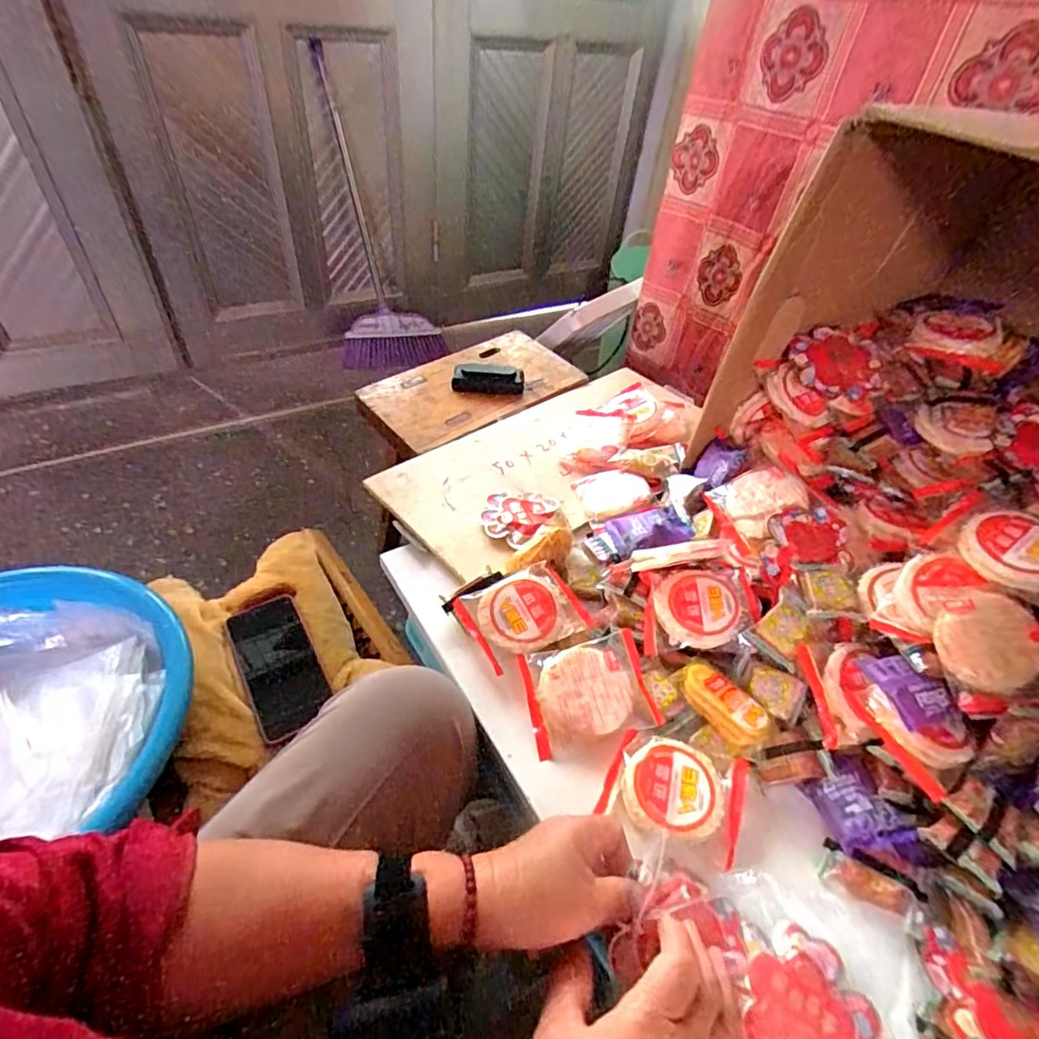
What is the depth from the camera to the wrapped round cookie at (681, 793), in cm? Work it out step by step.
Opposite edges: (601, 788), (743, 818)
Physical size across the view ≈ 11.4 cm
Size in pixels = √((743 - 601)² + (818 - 788)²) = 145 px
Focal length ≈ 560 px
Distance from the camera = focal length × physical size / size in pixels = 560 × 11.4 / 145 = 44.0 cm
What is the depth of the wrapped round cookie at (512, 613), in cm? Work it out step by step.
Opposite edges: (473, 639), (571, 589)
Physical size across the view ≈ 10.8 cm
Size in pixels = √((571 - 473)² + (639 - 589)²) = 110 px
Distance from the camera = focal length × physical size / size in pixels = 560 × 10.8 / 110 = 55.0 cm
